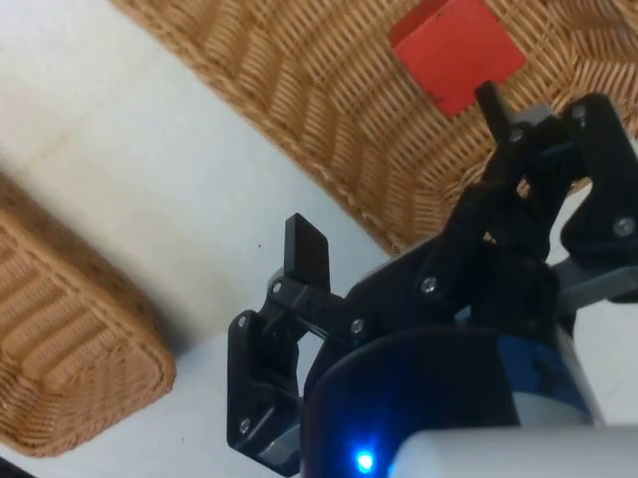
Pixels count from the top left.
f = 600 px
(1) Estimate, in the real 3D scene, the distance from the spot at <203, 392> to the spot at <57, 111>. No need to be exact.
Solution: 282 mm
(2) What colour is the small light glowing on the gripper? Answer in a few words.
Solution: Bright blue
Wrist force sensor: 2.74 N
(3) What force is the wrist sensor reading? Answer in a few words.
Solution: 2.74 N
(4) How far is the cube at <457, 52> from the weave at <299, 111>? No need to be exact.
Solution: 99 mm
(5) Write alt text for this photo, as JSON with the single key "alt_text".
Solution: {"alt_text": "A robot gripper with open fingers above two wicker baskets, one of them holding a block."}
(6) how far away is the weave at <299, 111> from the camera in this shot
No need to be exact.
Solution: 364 mm
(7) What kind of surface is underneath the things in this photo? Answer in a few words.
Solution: A plain whitish surface
